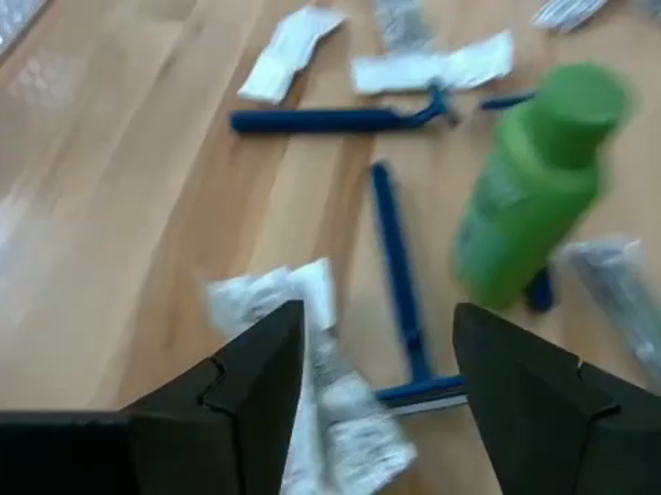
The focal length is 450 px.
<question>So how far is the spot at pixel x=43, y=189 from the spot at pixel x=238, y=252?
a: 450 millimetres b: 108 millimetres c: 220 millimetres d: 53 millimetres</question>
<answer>b</answer>
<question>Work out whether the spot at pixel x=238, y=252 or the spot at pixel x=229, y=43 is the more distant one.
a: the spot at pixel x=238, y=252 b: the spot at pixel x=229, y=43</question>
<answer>b</answer>
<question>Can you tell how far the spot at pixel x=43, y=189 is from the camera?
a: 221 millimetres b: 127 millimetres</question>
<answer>a</answer>
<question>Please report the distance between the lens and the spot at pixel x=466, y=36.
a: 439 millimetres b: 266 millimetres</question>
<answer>b</answer>
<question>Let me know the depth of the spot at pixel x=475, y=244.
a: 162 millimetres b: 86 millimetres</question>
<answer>a</answer>
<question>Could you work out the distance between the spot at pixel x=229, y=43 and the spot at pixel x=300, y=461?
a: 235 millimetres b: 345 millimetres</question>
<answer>a</answer>
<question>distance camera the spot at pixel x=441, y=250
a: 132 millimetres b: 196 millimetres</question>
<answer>b</answer>
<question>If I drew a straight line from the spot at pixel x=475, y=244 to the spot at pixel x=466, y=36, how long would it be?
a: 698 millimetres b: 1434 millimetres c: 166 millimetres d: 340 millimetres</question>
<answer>c</answer>
